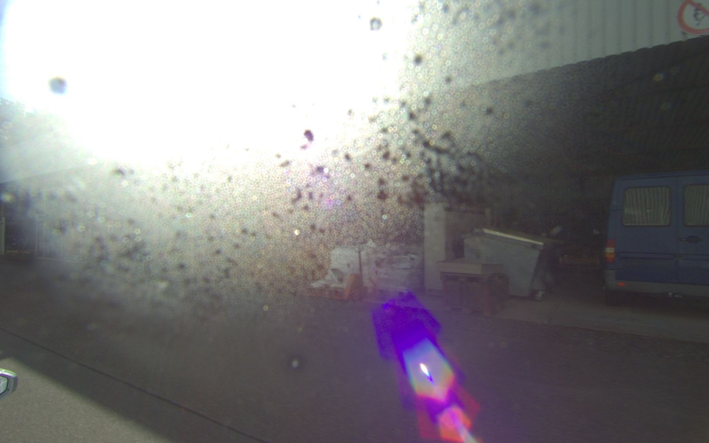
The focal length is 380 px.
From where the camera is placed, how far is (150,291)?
28.8 feet

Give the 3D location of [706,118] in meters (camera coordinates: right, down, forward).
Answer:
(10.58, -2.99, 11.46)

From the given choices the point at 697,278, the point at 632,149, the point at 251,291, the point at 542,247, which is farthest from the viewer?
the point at 632,149

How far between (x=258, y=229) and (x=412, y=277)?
5.99m

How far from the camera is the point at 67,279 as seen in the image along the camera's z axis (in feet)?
35.3

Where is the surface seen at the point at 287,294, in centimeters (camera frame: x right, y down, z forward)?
(-148, 154, 824)

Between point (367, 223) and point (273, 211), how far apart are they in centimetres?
265

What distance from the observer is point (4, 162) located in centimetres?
2063

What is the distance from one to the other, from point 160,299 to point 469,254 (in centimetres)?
663

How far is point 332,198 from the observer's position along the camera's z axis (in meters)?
9.29

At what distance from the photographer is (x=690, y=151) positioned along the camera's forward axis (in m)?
14.4

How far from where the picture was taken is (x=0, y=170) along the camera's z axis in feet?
68.8

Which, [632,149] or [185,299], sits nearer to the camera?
[185,299]

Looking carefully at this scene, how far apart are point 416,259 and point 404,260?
0.27 meters

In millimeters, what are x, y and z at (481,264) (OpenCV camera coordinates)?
(2468, 810, 7297)

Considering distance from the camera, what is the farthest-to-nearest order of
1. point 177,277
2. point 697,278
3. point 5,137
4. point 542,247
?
point 5,137, point 177,277, point 542,247, point 697,278

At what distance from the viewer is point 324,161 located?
1907cm

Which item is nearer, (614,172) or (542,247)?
(542,247)

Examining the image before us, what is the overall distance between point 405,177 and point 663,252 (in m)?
15.8

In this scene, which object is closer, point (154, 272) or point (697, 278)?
point (697, 278)

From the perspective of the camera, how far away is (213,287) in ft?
30.0

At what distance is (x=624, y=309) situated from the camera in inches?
268

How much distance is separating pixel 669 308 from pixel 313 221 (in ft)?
24.8
